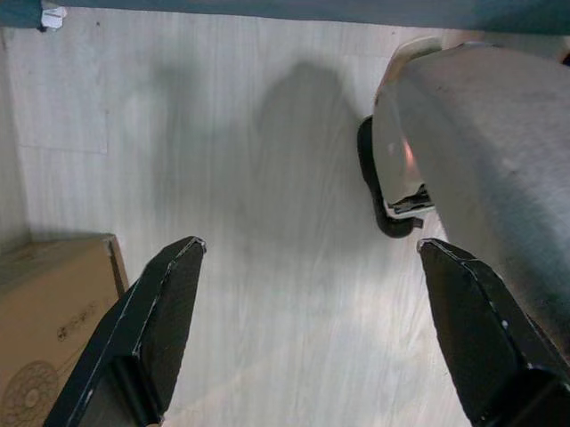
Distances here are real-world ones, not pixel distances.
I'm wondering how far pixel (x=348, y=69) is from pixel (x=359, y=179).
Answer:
~16.7 cm
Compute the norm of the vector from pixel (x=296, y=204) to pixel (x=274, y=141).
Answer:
Straight line: 10.6 cm.
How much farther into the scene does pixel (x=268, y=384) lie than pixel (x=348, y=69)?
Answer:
Pixel (x=268, y=384) is farther by 12.6 cm.
